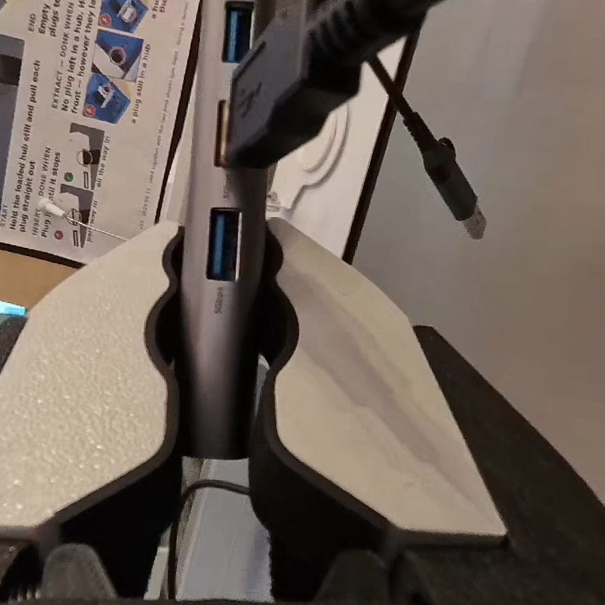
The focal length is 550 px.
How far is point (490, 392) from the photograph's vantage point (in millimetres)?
88

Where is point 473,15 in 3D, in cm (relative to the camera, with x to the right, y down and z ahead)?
(9.7, -17.0, 33.0)

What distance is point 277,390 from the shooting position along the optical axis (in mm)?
82

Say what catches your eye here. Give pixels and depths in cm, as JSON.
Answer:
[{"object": "black USB plug", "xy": [284, 104], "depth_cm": 6.7}, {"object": "grey USB hub", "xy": [227, 147], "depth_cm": 9.0}]

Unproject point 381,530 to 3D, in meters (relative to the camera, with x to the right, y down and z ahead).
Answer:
(0.008, 0.026, 0.067)

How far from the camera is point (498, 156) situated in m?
0.302

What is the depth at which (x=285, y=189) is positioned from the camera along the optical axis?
1.699 ft

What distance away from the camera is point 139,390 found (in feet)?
0.259

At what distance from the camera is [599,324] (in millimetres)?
246

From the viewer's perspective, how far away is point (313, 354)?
0.294 ft

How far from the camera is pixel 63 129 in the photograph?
340 mm
